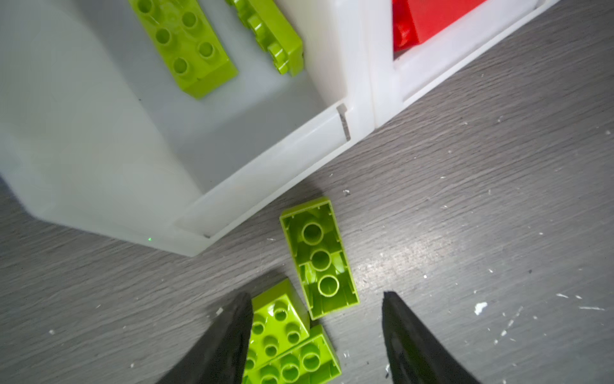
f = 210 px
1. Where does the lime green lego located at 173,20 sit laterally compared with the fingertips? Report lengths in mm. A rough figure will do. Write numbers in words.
left seventy-five millimetres
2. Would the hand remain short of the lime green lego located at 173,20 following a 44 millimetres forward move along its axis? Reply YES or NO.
YES
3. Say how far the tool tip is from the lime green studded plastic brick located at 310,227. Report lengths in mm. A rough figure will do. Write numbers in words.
forty-six millimetres
